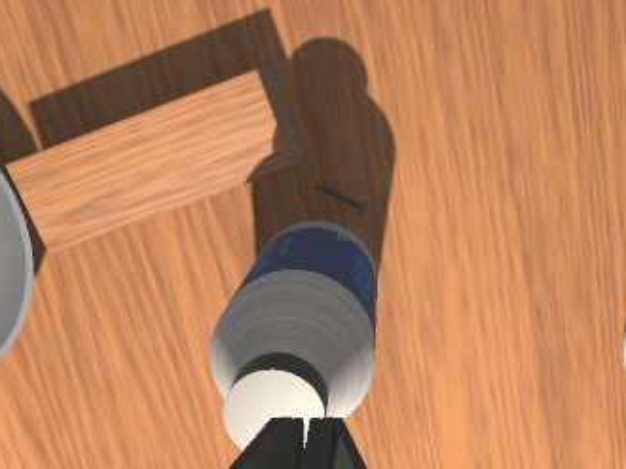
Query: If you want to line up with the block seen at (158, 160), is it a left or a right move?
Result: For alignment with the block seen at (158, 160), the direction of travel is left.
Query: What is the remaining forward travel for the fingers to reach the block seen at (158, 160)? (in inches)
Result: Moving straight along its axis, the tool tip reaches the level of the block seen at (158, 160) after 7.4 in.
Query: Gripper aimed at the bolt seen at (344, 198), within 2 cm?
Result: Yes.
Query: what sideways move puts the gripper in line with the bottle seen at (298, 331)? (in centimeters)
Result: To be in line with the bottle seen at (298, 331), the fingertips should slide 1.1 cm left.
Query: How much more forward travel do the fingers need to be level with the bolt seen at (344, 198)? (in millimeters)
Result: Ignoring sideways offset, the bolt seen at (344, 198) is ahead of the fingertips along the tool axis by 218 mm.
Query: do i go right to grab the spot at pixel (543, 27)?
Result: Yes.
